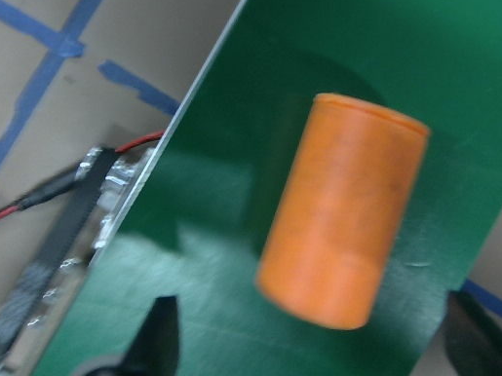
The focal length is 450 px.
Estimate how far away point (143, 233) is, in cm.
18.5
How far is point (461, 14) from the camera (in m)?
0.202
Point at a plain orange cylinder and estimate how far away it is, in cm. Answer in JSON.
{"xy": [361, 151], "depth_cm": 16.6}
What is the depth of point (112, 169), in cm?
21.3
